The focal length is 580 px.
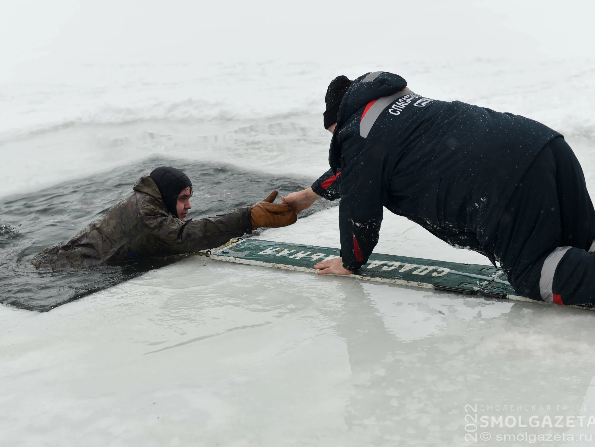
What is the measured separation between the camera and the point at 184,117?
9131 mm

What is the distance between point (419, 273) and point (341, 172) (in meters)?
0.70

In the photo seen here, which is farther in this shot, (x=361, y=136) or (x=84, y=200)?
(x=84, y=200)

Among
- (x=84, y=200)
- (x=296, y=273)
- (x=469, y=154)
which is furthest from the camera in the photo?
(x=84, y=200)

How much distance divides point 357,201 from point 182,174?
1453 mm

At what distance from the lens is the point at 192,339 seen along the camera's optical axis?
2.49 metres

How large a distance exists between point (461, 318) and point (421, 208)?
50 centimetres

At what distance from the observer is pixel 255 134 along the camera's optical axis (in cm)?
808

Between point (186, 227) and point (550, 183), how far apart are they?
81.9 inches

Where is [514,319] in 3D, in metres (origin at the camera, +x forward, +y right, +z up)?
(2.41, 0.90, -0.40)

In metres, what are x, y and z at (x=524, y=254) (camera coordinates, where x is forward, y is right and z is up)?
(2.36, 0.92, -0.12)

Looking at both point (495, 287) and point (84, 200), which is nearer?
point (495, 287)

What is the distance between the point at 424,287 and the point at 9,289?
7.72 feet

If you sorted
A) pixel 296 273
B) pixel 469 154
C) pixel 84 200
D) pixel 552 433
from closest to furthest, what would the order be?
pixel 552 433 < pixel 469 154 < pixel 296 273 < pixel 84 200

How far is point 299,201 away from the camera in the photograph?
355 cm

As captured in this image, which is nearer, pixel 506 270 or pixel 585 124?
pixel 506 270

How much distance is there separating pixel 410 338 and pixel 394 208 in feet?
2.16

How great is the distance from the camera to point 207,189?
19.5 feet

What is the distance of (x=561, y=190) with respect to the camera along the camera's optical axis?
2.34 m

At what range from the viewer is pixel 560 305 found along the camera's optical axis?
8.13 feet

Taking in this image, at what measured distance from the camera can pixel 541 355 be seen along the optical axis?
211 cm

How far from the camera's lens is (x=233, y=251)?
373 centimetres

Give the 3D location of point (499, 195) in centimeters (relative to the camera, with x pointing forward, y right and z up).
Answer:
(232, 81, 11)
